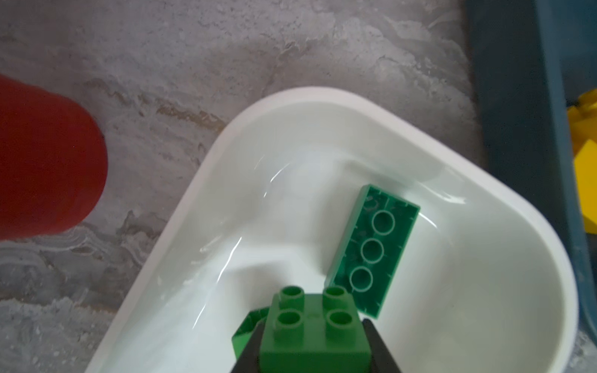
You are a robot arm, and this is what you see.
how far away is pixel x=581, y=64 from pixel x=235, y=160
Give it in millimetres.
Roughly 221 millimetres in a straight line.
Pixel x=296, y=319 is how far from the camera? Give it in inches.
Depth: 3.1 inches.
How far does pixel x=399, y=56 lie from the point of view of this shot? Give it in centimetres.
16.4 centimetres or so.
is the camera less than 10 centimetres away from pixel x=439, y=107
No
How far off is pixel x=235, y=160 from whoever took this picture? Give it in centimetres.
It's 11.6 centimetres away.
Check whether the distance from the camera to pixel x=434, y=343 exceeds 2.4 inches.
Yes
